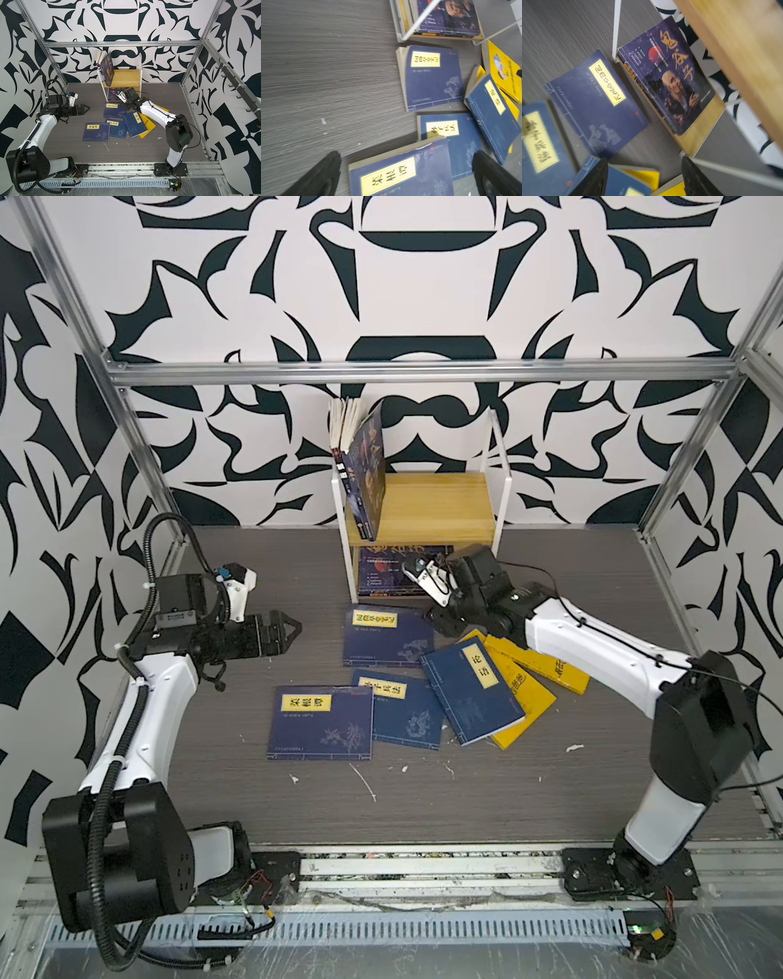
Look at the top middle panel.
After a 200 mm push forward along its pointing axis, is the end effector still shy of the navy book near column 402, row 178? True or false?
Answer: False.
